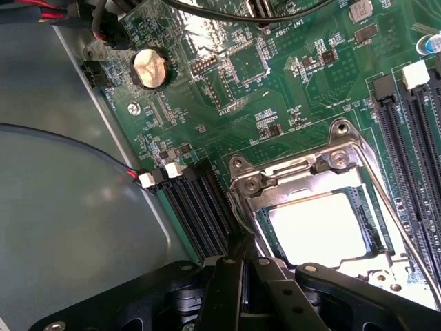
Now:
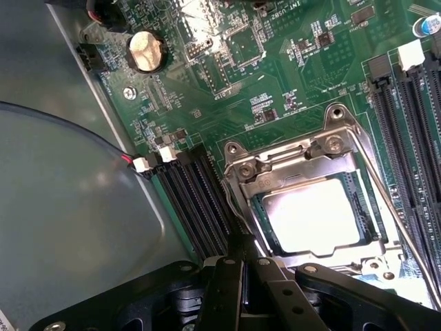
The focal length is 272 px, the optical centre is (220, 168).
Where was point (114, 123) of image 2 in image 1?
[118, 138]
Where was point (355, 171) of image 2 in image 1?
[360, 185]
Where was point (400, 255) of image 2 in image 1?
[407, 268]
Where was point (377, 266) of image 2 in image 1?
[384, 278]
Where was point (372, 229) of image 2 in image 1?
[378, 242]
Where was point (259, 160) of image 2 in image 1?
[264, 175]
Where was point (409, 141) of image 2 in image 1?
[414, 156]
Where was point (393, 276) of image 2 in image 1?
[400, 288]
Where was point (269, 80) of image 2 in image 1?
[273, 96]
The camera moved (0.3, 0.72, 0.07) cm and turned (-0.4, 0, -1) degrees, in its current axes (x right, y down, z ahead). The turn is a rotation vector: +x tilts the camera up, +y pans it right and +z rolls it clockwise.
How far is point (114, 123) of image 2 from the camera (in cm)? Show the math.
Match in image 1: (118, 138)
Lens distortion: small
With the camera's turn undone = (118, 138) rotated by (0.4, 0, 1) degrees = (118, 134)
Shift in y = 134 − 123 = 11 px
Pixels from centre = 134 − 168 = -34 px
Depth = (focal length × move down − pixels from centre × move ahead) ÷ shift = (272 × 0.72 − (-34) × 0.07) ÷ 11 = (195.84 − (-2.38)) ÷ 11 = 198.22 ÷ 11 = 18.0 cm
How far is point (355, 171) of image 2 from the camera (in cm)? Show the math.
Match in image 1: (360, 185)
Lens distortion: small
With the camera's turn undone = (360, 185) rotated by (0.4, 0, 1) degrees = (360, 186)
Shift in y = 186 − 171 = 15 px
Pixels from centre = 186 − 168 = 18 px
Depth = (focal length × move down − pixels from centre × move ahead) ÷ shift = (272 × 0.72 − 18 × 0.07) ÷ 15 = (195.84 − 1.26) ÷ 15 = 194.58 ÷ 15 = 13.0 cm
